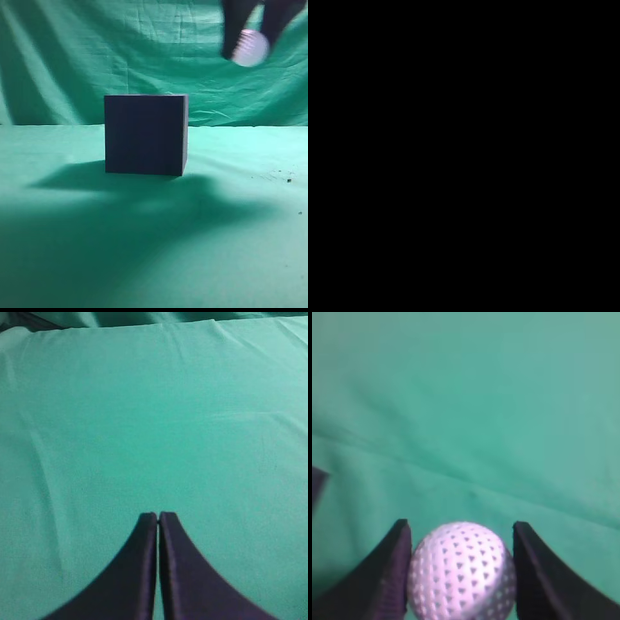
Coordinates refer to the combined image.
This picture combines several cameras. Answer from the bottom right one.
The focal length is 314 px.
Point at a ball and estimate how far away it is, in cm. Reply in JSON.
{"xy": [461, 572], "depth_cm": 9.8}
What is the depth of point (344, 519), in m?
0.228
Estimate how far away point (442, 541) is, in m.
0.105
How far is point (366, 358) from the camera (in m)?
0.251
